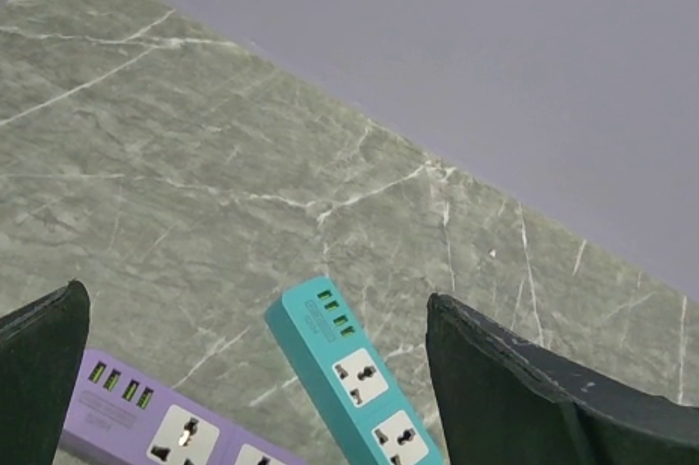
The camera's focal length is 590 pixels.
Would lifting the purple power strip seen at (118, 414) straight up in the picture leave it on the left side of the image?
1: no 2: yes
2

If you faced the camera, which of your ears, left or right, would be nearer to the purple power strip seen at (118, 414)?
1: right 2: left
1

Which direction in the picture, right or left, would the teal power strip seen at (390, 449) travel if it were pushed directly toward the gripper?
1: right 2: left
2

